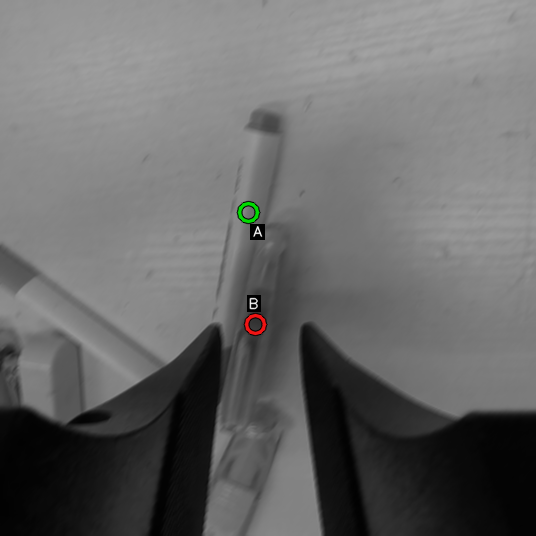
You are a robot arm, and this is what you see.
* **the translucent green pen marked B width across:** 1.2 centimetres
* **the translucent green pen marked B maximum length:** 8.4 centimetres
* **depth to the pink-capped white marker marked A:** 15.8 centimetres
